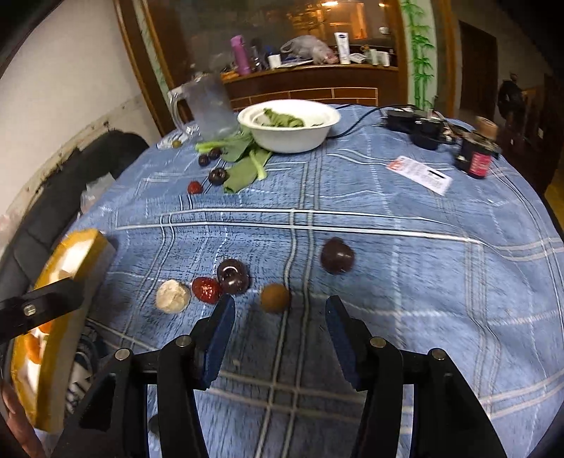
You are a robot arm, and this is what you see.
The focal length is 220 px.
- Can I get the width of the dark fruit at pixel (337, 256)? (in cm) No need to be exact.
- Around 3 cm, I'd say.
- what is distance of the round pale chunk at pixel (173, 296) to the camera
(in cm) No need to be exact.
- Maybe 16 cm.
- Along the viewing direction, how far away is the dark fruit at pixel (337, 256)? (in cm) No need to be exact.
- Around 16 cm.
